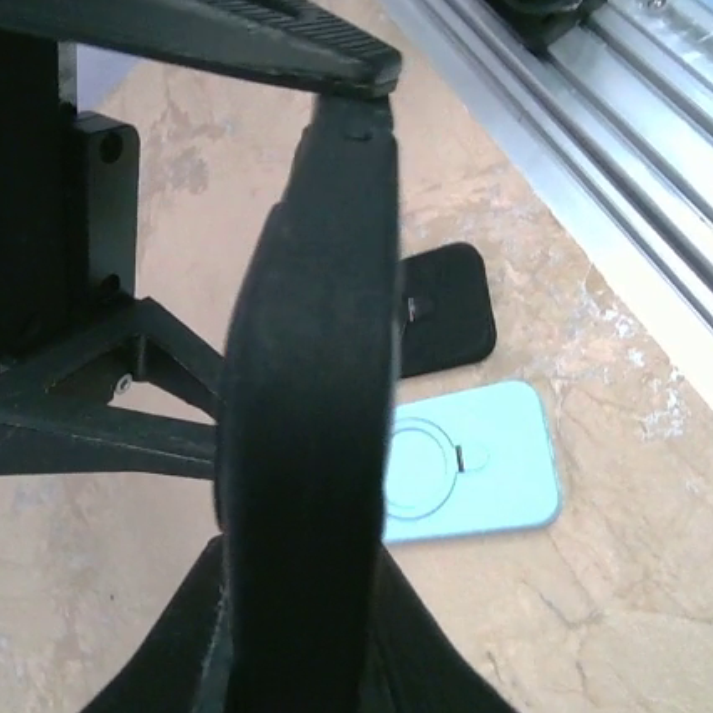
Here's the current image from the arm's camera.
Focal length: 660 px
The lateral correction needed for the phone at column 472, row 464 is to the right.
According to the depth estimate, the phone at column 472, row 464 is 14 inches from the camera.
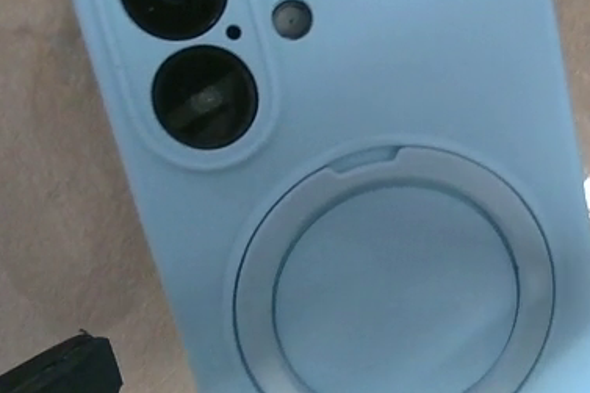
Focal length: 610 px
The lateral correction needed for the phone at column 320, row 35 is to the left.
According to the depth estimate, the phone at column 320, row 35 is 4 inches from the camera.
